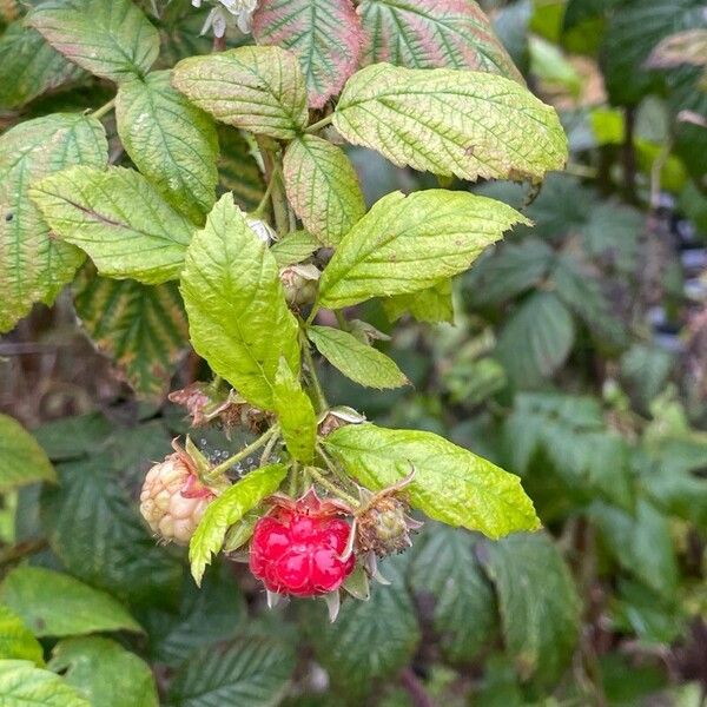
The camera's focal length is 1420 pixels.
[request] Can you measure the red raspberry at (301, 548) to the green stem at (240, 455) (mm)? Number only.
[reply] 20
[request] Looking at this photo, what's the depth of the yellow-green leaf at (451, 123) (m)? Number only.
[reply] 0.248
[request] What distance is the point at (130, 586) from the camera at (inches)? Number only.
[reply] 12.8
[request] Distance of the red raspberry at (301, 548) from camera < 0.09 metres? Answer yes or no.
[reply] no
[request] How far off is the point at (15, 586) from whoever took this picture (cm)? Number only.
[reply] 30.9
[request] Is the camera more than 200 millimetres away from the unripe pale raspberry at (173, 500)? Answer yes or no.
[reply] yes
